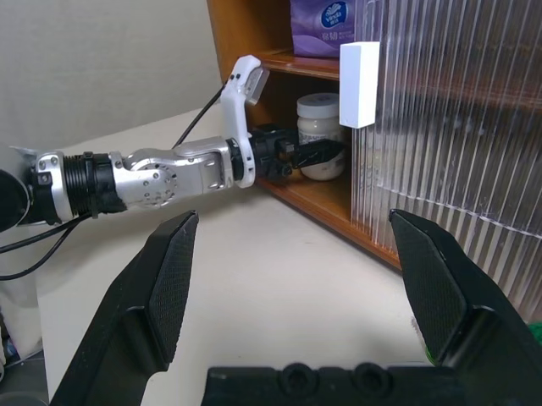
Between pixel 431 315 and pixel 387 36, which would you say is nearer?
pixel 431 315

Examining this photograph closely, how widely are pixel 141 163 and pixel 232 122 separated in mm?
97

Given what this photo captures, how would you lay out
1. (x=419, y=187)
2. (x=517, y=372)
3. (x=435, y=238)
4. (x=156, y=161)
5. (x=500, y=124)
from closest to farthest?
(x=517, y=372)
(x=435, y=238)
(x=500, y=124)
(x=419, y=187)
(x=156, y=161)

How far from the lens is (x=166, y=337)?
76 millimetres

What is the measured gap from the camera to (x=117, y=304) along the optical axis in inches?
2.65

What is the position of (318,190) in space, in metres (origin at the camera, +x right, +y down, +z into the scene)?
(0.060, -0.013, 0.374)

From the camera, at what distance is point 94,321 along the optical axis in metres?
0.065

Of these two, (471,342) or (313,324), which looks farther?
(313,324)

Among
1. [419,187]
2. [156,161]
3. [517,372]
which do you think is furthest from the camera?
[156,161]

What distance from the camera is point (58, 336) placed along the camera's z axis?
0.904ft

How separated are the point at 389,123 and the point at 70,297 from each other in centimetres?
31.6

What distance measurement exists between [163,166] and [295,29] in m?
0.187

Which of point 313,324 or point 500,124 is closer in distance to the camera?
point 500,124

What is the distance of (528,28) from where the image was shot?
0.152m

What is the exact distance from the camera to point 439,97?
0.649 feet

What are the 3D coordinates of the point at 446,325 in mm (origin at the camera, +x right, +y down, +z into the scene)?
(40, 27, 73)

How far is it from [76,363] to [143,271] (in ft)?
0.070

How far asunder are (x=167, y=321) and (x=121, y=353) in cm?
1.3

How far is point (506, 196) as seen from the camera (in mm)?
188

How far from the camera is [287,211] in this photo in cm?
38.8

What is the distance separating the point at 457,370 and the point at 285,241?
0.273 m

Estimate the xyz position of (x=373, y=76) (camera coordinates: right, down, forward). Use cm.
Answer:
(7.2, -8.4, 22.1)

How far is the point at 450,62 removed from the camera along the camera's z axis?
185 millimetres
